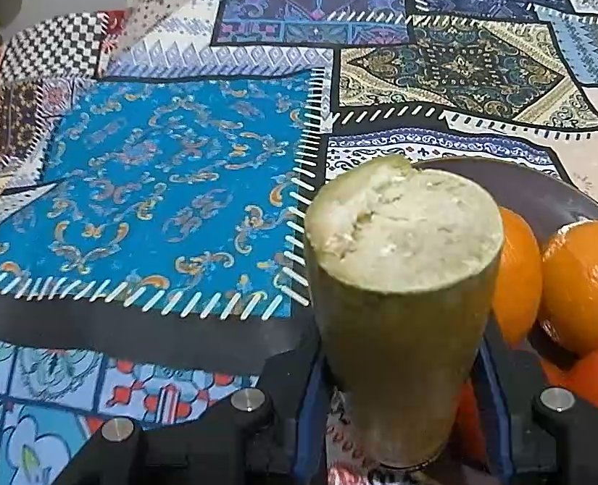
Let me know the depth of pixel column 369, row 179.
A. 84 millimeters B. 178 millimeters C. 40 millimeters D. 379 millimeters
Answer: A
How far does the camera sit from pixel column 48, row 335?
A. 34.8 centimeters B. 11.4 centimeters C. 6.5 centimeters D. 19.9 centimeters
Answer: D
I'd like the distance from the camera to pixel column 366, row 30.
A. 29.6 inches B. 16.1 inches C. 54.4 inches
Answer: B
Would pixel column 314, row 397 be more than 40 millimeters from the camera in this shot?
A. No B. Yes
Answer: B
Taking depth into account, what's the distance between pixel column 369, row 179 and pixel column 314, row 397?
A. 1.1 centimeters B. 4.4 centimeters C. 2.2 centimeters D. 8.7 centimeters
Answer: B
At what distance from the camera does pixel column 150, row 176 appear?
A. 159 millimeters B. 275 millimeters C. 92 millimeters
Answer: B
